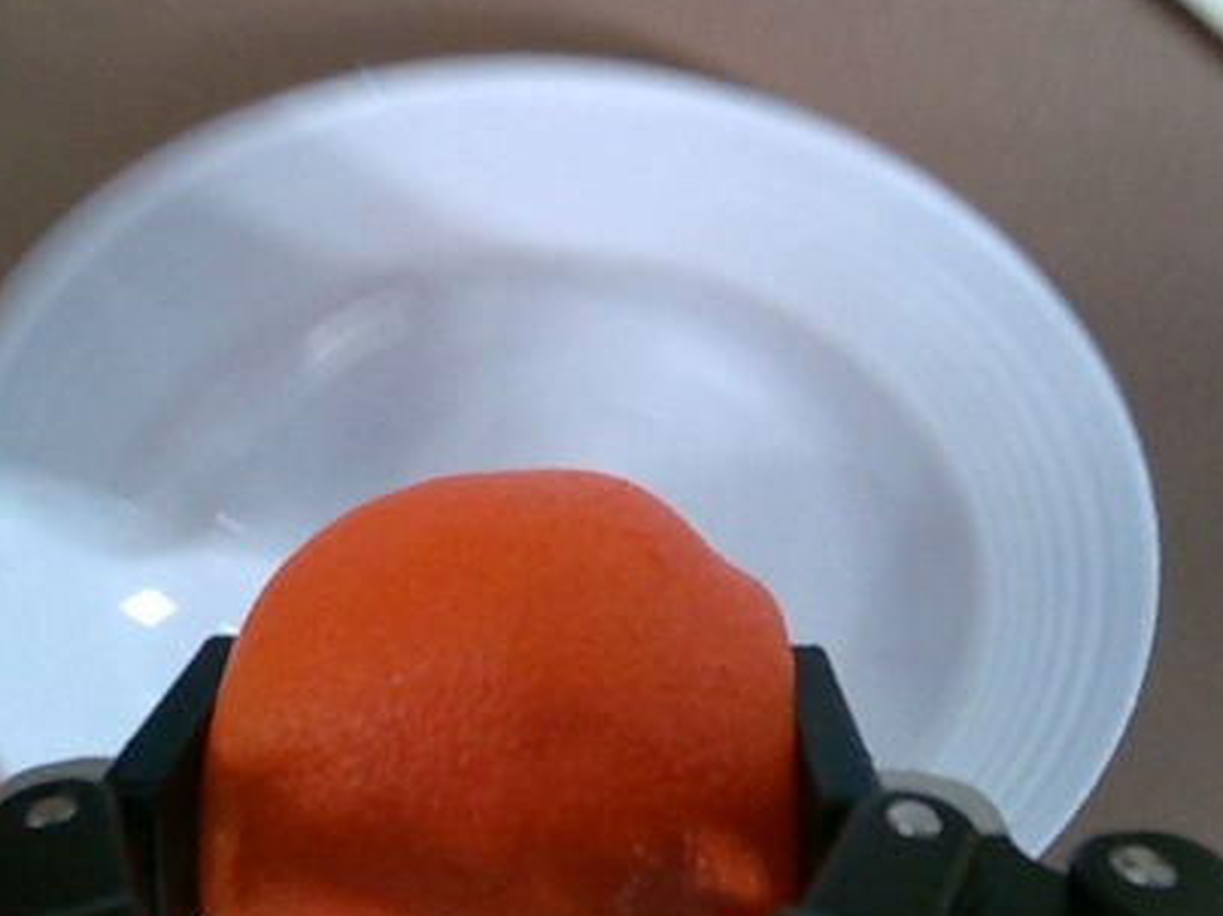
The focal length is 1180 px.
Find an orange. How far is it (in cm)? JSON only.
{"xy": [502, 768], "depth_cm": 12.1}
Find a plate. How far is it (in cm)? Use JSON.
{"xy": [408, 274], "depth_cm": 19.8}
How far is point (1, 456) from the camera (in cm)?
20.0
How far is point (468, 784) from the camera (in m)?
0.121
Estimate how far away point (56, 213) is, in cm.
21.2
